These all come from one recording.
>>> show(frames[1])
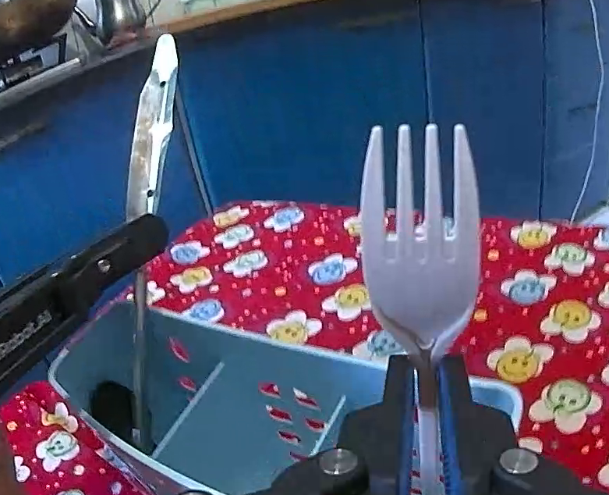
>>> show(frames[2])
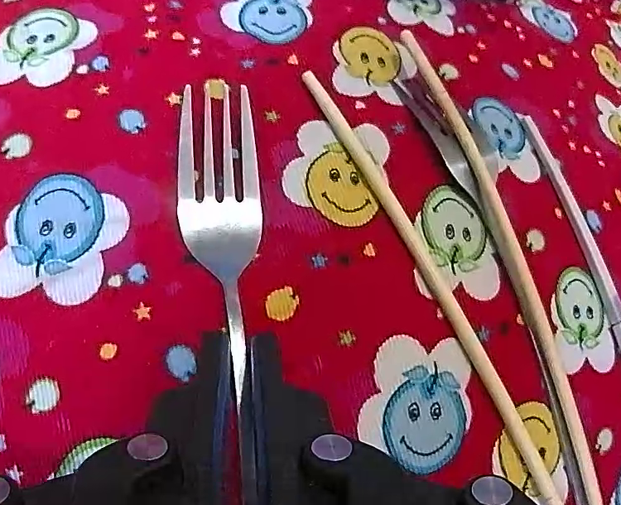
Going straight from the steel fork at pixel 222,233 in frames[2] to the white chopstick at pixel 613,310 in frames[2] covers 14.1cm.
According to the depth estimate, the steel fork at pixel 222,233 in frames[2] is 13.6cm from the camera.
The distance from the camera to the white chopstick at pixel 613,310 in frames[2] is 16.4cm.
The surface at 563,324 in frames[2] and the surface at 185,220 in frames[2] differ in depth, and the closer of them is the surface at 185,220 in frames[2].
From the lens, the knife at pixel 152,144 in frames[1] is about 21.2cm away.
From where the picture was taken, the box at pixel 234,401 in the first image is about 20.7cm away.
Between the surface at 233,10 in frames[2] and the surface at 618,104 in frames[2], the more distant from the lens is the surface at 618,104 in frames[2].
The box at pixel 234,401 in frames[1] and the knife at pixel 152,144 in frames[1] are 12.1cm apart.
